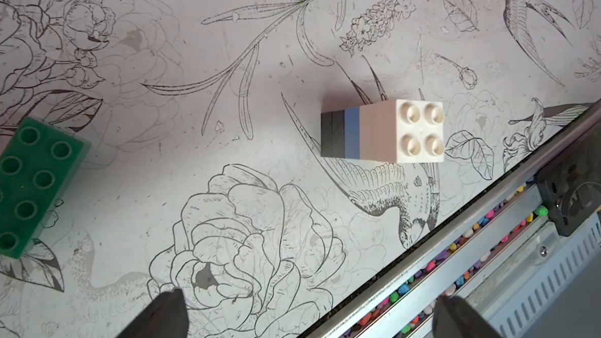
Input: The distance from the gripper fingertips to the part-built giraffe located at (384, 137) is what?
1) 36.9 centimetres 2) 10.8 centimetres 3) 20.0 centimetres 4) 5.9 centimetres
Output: 2)
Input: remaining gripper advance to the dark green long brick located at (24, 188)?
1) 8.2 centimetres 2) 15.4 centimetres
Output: 1)
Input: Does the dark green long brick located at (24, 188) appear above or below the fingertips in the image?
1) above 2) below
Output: 1)
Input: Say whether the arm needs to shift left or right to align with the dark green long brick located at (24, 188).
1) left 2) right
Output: 1)
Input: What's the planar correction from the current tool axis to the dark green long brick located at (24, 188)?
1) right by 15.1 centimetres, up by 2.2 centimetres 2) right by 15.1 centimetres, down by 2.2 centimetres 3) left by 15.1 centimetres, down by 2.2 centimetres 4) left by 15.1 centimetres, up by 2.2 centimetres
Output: 3)
